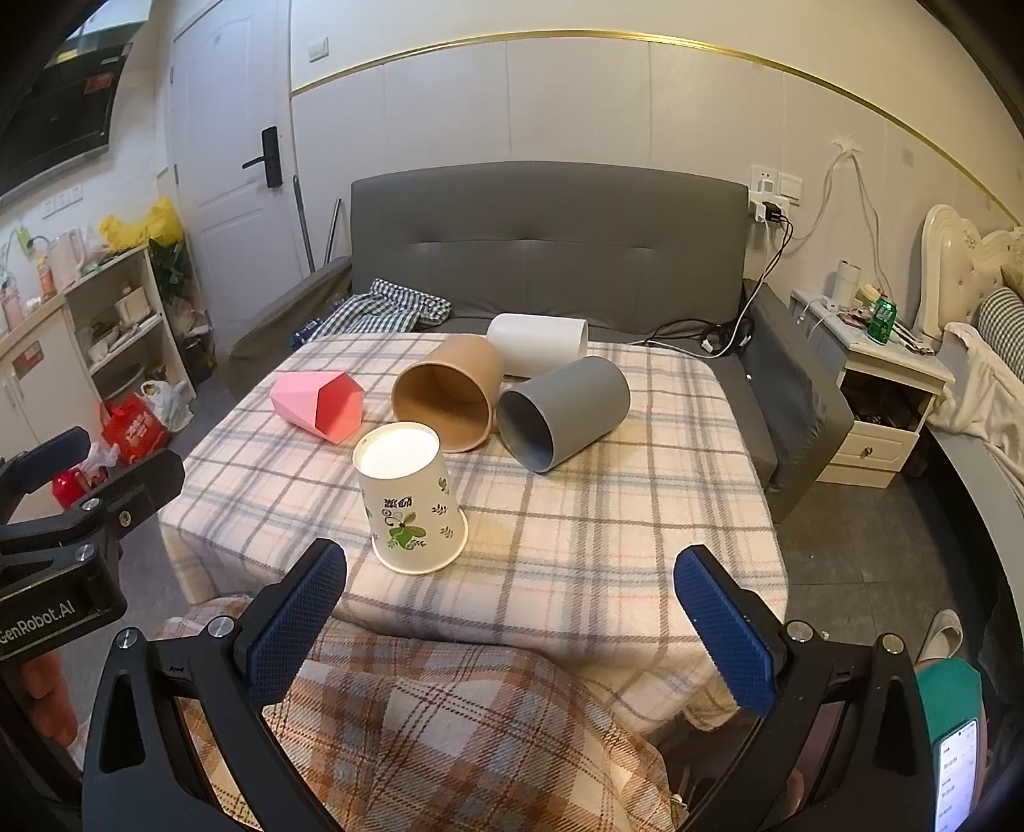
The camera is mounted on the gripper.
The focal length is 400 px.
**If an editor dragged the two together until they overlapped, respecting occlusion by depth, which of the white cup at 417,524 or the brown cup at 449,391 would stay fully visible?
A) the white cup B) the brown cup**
A)

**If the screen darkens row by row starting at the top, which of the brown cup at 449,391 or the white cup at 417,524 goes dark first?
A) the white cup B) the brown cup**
B)

